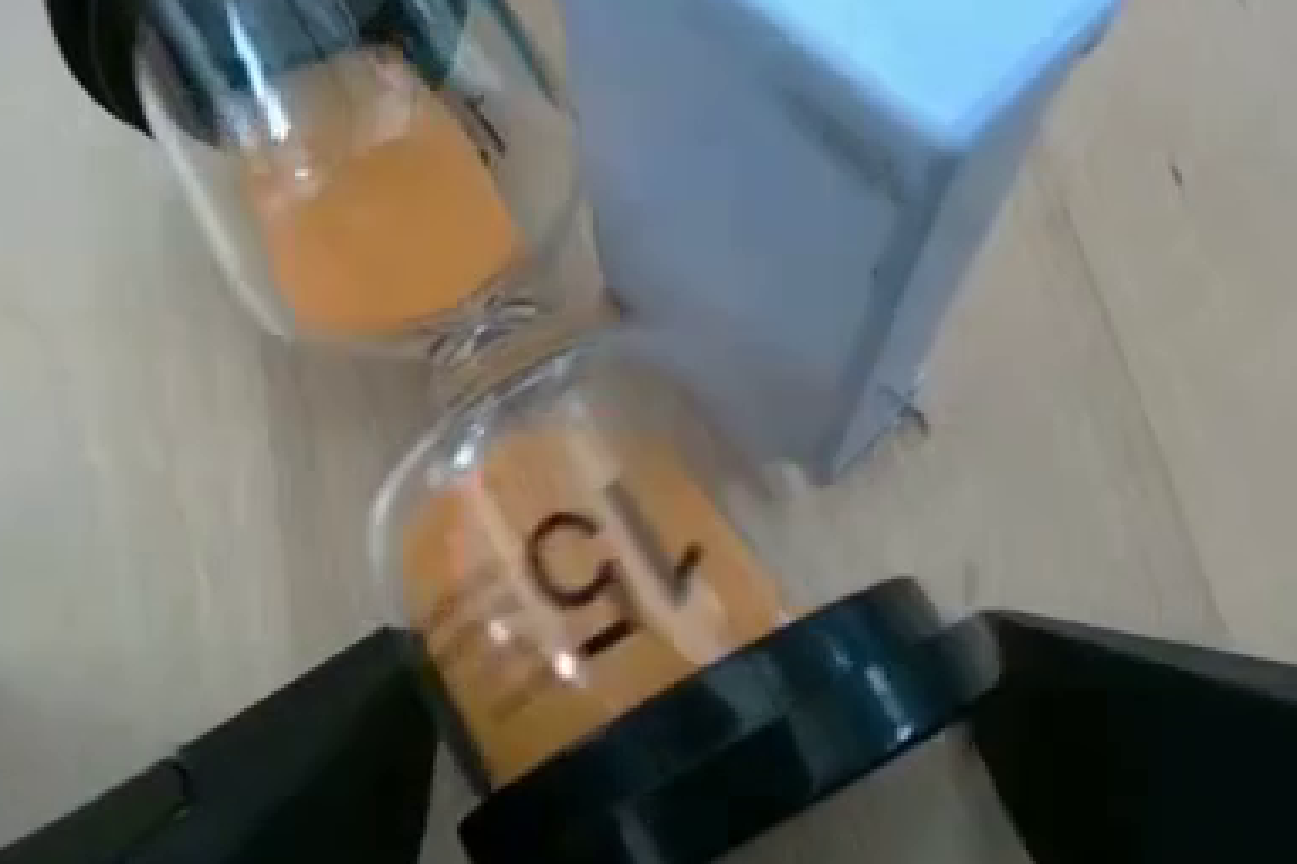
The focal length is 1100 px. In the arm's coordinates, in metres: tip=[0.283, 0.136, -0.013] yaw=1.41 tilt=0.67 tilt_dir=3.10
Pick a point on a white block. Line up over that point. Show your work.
White block: at (841, 113)
Where the gripper would land: (723, 667)
Offset right in the picture ≈ 0.007 m
Offset up in the picture ≈ 0.023 m
Picture right, in the arm's axes = (cos(yaw), sin(yaw)) = (cos(1.41), sin(1.41)) = (0.160, 0.987)
Picture up, in the arm's axes = (-sin(yaw), cos(yaw)) = (-0.987, 0.160)
Move = offset right * picture right + offset up * picture up = 0.007 * (0.160, 0.987) + 0.023 * (-0.987, 0.160) = (-0.022, 0.011) m
Goal = tip + move = (0.283, 0.136) + (-0.022, 0.011) = (0.261, 0.147) m
Distance to move = sqrt((-0.022)^2 + 0.011^2) = 0.025 m
Lined up already (within 0.02 m)? 0.025 >= 0.02, so no
